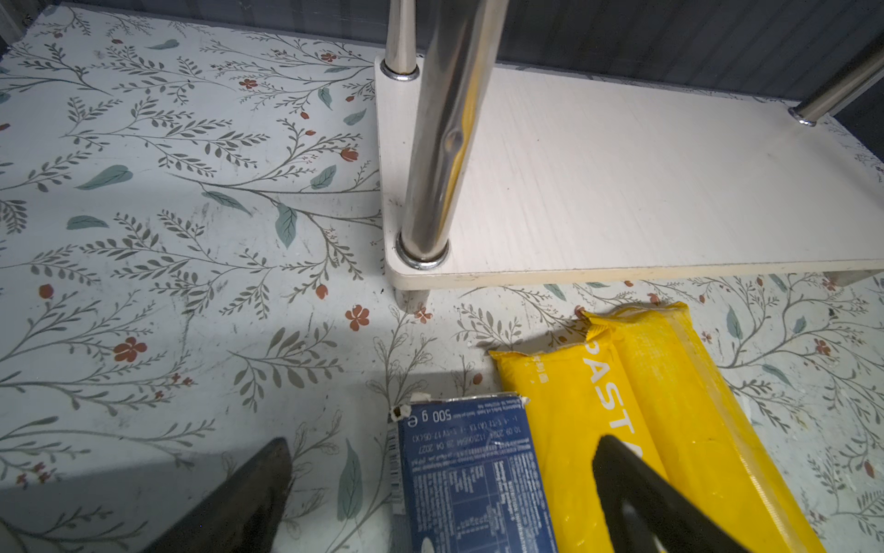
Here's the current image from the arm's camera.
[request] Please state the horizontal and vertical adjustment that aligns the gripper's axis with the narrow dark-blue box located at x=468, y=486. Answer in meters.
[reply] The alignment correction needed for the narrow dark-blue box located at x=468, y=486 in the tool frame is 0.013 m right and 0.064 m down.
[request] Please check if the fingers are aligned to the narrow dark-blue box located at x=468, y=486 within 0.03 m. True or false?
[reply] false
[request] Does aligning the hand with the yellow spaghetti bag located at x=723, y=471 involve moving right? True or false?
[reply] true
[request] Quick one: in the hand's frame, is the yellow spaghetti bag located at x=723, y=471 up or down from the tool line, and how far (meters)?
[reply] Aligning the fingers with the yellow spaghetti bag located at x=723, y=471, as seen in the wrist camera, takes a vertical move of 0.088 m down.
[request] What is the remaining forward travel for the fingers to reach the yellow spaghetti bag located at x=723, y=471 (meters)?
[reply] For the fingertips to be even with the yellow spaghetti bag located at x=723, y=471, the arm must advance 0.050 m.
